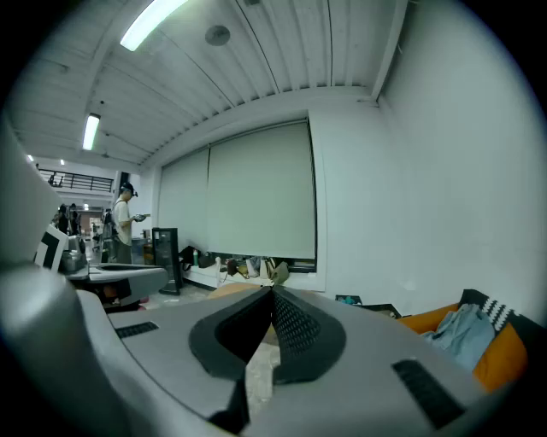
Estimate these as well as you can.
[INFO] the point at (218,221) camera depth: 2.01 m
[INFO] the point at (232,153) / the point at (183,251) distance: 1.95 m
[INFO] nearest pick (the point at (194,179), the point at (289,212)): the point at (289,212)
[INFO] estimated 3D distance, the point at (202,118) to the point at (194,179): 1.17 m
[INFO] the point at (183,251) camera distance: 2.05 m
